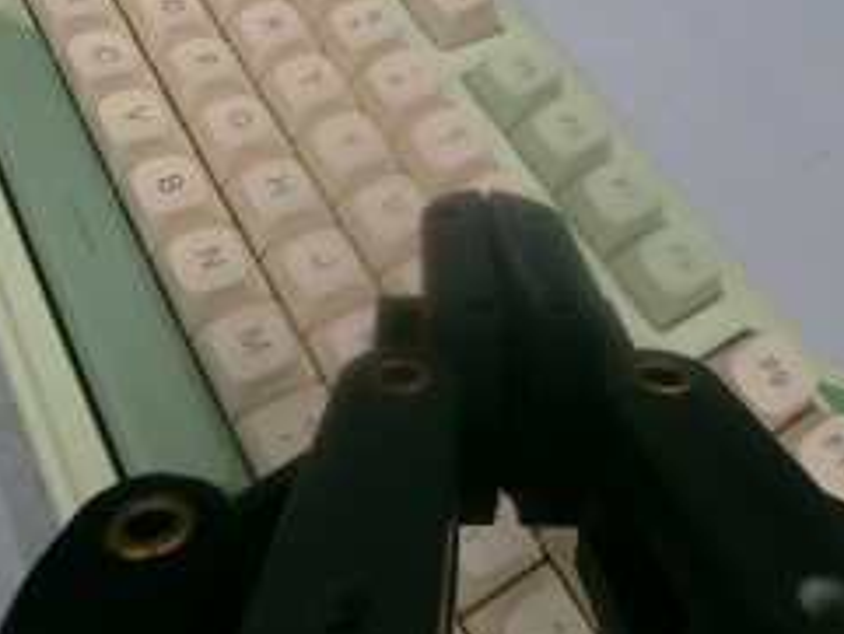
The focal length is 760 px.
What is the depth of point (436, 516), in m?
0.06
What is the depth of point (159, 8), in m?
0.17
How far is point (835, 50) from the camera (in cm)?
27.9
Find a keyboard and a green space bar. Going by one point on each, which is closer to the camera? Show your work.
Keyboard: pixel (225, 61), depth ≈ 17.0 cm
Green space bar: pixel (169, 436), depth ≈ 12.6 cm
Compare the depths: 12.6 < 17.0
Answer: green space bar
